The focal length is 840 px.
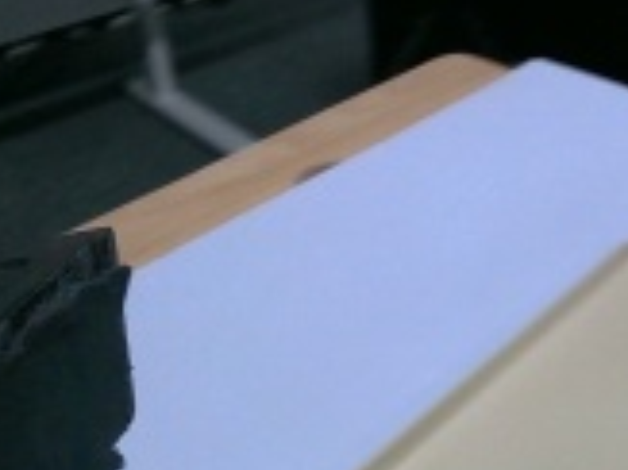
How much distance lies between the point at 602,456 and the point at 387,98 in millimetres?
434

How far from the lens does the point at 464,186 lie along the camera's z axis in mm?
594

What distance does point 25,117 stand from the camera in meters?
2.066

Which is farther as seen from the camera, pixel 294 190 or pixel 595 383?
pixel 294 190

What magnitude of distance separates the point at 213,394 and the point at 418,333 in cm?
11.6

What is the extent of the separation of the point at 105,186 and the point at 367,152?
1.234 metres

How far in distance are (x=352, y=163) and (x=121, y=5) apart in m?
1.444

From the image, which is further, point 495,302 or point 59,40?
point 59,40

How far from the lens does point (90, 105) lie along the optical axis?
2.096 metres

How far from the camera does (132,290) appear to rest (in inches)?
20.72

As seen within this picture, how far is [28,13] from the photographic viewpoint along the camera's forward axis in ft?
5.984

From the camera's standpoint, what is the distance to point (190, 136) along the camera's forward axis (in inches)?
75.92

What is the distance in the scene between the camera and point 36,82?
2.218 meters

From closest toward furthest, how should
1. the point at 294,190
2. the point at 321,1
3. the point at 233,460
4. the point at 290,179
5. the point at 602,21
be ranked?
the point at 233,460 < the point at 294,190 < the point at 290,179 < the point at 602,21 < the point at 321,1

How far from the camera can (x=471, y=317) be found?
1.578 feet

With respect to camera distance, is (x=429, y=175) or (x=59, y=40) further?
(x=59, y=40)

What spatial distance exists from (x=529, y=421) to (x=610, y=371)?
0.059 m

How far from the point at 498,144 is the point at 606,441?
300 mm

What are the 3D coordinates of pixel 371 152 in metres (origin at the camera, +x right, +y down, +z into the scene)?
(0.046, -0.063, 0.643)

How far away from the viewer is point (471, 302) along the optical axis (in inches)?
19.35

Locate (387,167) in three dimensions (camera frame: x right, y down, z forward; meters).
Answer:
(0.056, -0.050, 0.624)

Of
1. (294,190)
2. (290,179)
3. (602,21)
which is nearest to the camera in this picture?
(294,190)

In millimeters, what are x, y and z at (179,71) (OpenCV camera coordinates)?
(-333, -419, 2219)
